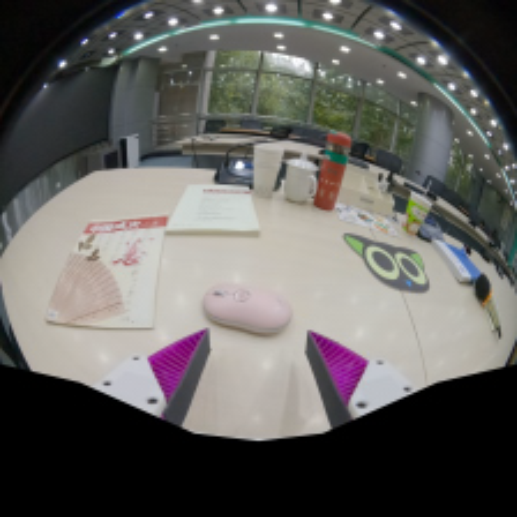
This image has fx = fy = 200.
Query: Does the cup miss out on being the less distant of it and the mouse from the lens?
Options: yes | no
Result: yes
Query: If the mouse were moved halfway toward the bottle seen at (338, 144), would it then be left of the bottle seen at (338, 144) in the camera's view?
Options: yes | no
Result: yes
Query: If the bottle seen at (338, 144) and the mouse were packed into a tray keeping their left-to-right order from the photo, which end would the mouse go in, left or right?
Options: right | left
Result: left
